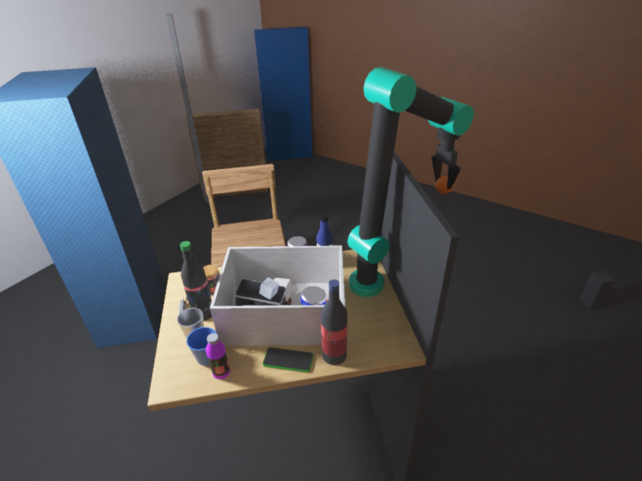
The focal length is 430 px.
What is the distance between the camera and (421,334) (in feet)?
4.344

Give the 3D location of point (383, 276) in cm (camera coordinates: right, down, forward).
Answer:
(22.9, 13.2, 158.0)

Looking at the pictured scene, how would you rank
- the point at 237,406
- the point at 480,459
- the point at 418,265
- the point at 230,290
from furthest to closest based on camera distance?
the point at 237,406 > the point at 480,459 > the point at 230,290 > the point at 418,265

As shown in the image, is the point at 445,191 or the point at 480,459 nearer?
the point at 445,191

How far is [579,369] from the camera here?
92.69 inches

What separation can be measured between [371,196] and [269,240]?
4.499 ft

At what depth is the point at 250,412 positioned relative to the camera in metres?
2.193

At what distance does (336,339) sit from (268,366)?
9.28 inches

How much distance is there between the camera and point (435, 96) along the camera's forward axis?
1.288 m

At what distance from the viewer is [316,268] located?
1.559 meters

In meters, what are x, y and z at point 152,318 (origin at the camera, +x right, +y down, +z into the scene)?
(-1.008, 0.469, 2.567)

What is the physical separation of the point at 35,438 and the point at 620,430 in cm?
285.2

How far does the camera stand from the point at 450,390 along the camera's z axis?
7.440 feet

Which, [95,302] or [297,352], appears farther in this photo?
[95,302]

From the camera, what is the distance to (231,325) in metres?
1.315

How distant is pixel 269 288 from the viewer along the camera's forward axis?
1360 mm

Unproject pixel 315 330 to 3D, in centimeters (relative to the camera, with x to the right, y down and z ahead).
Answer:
(-1.6, 27.9, 132.5)

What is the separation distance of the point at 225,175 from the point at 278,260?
1.193 metres

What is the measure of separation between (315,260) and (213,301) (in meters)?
0.407

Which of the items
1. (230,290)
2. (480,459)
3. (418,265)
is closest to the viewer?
(418,265)

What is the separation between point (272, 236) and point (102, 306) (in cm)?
103.3

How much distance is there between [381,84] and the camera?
1149 mm
